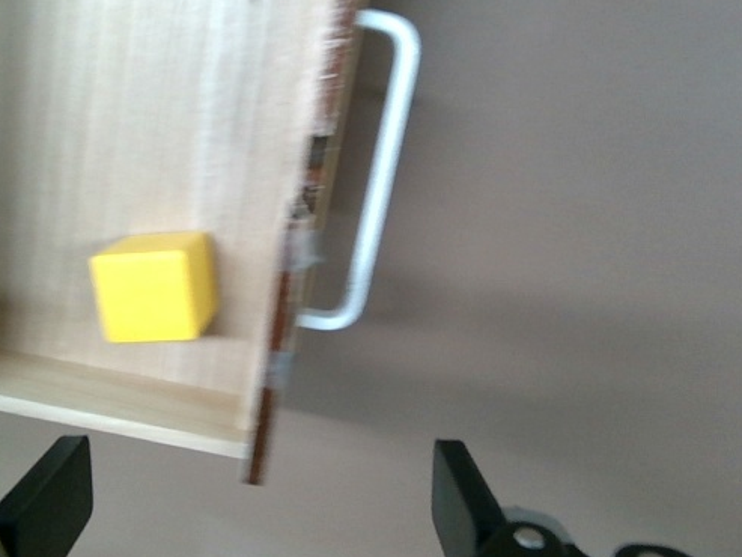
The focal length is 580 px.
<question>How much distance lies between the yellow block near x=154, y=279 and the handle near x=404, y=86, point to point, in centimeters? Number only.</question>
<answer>16.5</answer>
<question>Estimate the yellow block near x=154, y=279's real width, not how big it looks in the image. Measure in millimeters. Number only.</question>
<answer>66</answer>
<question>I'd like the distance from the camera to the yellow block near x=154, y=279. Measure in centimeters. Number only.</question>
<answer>31.4</answer>
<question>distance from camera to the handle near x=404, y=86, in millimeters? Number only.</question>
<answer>290</answer>
